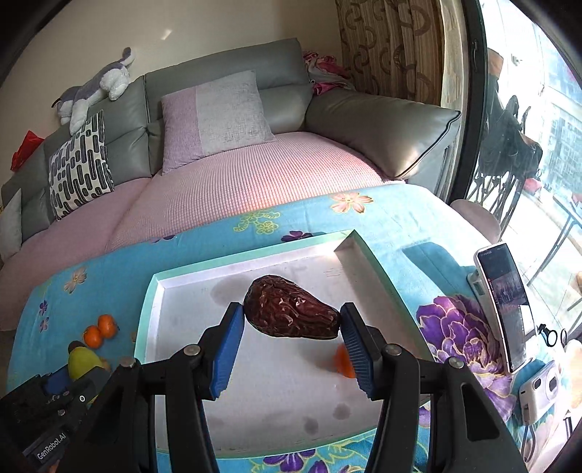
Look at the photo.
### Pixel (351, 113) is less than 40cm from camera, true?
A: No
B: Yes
A

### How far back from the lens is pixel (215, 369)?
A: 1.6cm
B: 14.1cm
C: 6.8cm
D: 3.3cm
C

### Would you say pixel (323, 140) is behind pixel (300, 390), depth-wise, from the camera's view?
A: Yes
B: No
A

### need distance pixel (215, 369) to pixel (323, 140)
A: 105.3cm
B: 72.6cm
B

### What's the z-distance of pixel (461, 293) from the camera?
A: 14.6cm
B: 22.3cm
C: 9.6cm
B

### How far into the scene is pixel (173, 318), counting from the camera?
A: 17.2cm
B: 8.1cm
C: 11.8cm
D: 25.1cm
D

